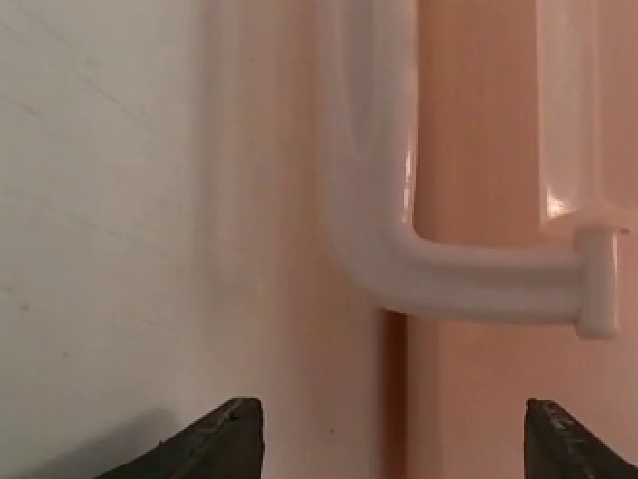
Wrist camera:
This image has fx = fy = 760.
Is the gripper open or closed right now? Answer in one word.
Open
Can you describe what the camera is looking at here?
A pale, rounded handle is mounted on a smooth pinkish-orange surface, with a narrow dark gap running down below it. A whitish surface with a few marks fills the left side. Two dark gripper fingertips show at the bottom edge.
Test item: indicate whether the pale handle @ (x=470, y=273) is located left or right of the gripper.
right
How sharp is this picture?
The picture is rather soft and slightly blurry, with dim, warm-toned lighting.
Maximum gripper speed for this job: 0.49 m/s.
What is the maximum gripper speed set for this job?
The maximum gripper speed is set to 0.49 m/s.
